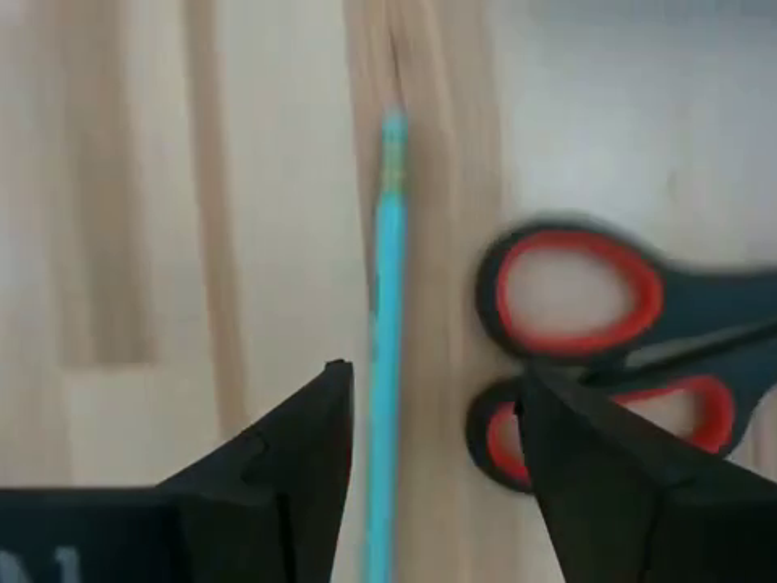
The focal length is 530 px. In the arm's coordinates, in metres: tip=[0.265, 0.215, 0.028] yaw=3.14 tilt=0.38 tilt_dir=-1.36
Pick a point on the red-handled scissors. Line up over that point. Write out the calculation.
Red-handled scissors: pixel (586, 331)
Spot straight below the gripper: (436, 366)
Error right in the picture ~ 0.040 m
Error up in the picture ~ 0.010 m
Picture right, in the arm's axes = (cos(yaw), sin(yaw)) = (cos(3.14), sin(3.14)) = (-1.000, 0.002)
Picture up, in the arm's axes = (-sin(yaw), cos(yaw)) = (-0.002, -1.000)
Move = error right * picture right + error up * picture up = 0.040 * (-1.000, 0.002) + 0.010 * (-0.002, -1.000) = (-0.040, -0.010) m
Goal = tip + move = (0.265, 0.215) + (-0.040, -0.010) = (0.225, 0.205) m
Distance to move = sqrt((-0.040)**2 + (-0.010)**2) = 0.041 m
Lined up to begin with (within 0.02 m)? 0.041 >= 0.02, so no
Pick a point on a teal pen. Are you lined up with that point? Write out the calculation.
Teal pen: pixel (386, 324)
Spot straight below the gripper: (436, 366)
Error right in the picture ~ -0.014 m
Error up in the picture ~ 0.012 m
Picture right, in the arm's axes = (cos(yaw), sin(yaw)) = (cos(3.14), sin(3.14)) = (-1.000, 0.002)
Picture up, in the arm's axes = (-sin(yaw), cos(yaw)) = (-0.002, -1.000)
Move = error right * picture right + error up * picture up = -0.014 * (-1.000, 0.002) + 0.012 * (-0.002, -1.000) = (0.014, -0.012) m
Goal = tip + move = (0.265, 0.215) + (0.014, -0.012) = (0.279, 0.203) m
Distance to move = sqrt(0.014**2 + (-0.012)**2) = 0.018 m
Lined up (within 0.02 m)? 0.018 < 0.02, so yes
